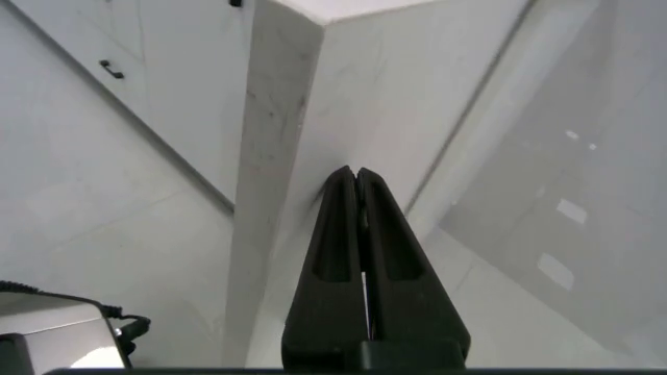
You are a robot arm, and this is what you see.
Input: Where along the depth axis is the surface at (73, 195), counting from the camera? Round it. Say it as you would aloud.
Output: Ninety-one centimetres.
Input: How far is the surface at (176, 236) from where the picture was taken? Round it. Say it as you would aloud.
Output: Eighty-six centimetres.
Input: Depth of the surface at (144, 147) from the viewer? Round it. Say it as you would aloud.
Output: One hundred eight centimetres.
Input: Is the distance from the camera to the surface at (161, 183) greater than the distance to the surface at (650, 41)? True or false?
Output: True.
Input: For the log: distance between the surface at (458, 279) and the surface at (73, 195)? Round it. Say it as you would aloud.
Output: One hundred eleven centimetres.
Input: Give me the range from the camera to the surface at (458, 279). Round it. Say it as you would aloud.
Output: One hundred two centimetres.
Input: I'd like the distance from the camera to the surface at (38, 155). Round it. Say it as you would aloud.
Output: One hundred centimetres.
